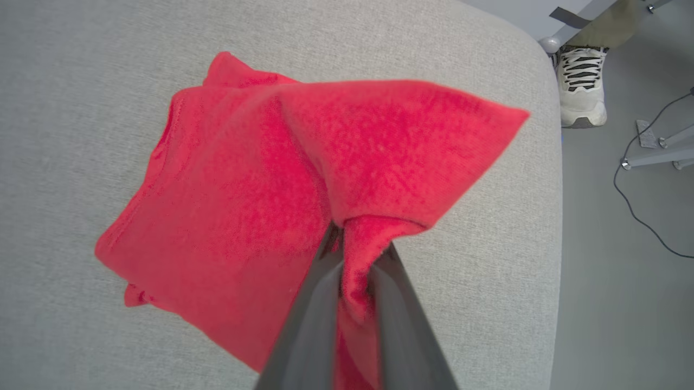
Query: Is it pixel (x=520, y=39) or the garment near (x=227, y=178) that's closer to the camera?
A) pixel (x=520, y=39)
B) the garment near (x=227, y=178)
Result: B
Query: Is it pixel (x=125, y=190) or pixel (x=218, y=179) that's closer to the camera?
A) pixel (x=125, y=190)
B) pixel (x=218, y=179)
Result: B
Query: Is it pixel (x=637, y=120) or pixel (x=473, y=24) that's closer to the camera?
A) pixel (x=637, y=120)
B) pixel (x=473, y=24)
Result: B
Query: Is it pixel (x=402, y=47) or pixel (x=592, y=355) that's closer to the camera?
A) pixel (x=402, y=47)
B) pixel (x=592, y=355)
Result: A
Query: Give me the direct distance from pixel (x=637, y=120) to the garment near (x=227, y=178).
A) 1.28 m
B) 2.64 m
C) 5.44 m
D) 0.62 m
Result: A
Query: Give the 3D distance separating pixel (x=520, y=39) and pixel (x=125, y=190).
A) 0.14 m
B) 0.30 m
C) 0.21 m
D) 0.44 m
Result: D
